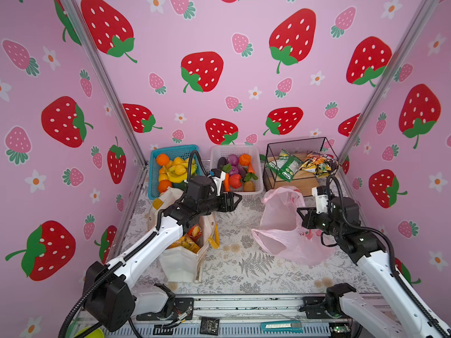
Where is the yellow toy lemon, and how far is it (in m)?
(180, 170), 1.095 m
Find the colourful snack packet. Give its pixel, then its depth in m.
(321, 164), 0.924 m
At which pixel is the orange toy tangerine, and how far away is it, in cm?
(163, 159), 114.8 cm
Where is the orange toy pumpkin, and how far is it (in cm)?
(245, 159), 116.7 cm
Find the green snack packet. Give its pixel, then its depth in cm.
(286, 166), 93.6 cm
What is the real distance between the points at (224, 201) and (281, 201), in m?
0.39
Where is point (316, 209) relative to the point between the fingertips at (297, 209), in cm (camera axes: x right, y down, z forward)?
2.9, -1.5, -9.9
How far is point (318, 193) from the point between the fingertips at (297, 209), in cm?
11.6
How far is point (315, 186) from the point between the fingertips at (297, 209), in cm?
12.2
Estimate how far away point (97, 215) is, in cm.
83.0
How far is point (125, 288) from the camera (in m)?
0.40
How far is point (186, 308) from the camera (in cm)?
75.0
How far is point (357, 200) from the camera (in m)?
1.12
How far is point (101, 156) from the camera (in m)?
0.88
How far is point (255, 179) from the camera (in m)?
1.08
